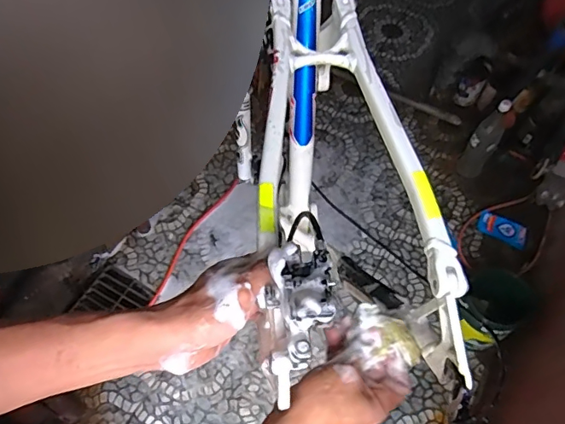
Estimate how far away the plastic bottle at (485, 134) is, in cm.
159.9
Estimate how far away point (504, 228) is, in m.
1.596
